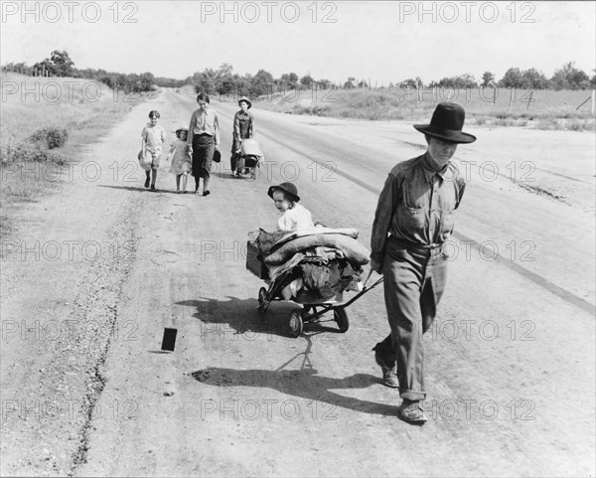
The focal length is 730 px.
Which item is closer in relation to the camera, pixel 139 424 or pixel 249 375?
pixel 139 424

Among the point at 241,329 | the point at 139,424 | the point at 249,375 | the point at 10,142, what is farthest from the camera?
the point at 10,142

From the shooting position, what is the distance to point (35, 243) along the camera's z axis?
10.5 meters

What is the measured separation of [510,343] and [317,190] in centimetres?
937

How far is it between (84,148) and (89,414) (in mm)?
20125

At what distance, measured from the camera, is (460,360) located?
6.56 meters

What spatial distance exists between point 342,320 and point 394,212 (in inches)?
78.4

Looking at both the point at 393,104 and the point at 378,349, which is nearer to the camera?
the point at 378,349

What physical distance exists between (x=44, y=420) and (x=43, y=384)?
2.30 ft

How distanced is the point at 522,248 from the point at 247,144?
842 centimetres

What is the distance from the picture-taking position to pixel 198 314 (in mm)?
7551

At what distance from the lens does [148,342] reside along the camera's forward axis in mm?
6711

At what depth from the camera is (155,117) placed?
1498cm

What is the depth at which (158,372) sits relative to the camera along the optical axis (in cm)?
604

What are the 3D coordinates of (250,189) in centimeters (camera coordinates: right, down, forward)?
(-102, -107, 1580)

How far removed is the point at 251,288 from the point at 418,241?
3.59 meters

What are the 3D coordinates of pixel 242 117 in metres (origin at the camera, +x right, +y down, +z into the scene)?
(-1.36, -3.00, 18.09)

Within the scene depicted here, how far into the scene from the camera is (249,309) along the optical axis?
786cm

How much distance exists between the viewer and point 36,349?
21.7ft

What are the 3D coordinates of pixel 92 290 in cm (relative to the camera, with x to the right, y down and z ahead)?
(-234, 59, 833)

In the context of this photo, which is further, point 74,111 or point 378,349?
point 74,111

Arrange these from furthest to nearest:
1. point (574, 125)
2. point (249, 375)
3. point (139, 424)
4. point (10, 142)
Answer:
1. point (574, 125)
2. point (10, 142)
3. point (249, 375)
4. point (139, 424)

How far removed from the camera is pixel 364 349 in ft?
22.1
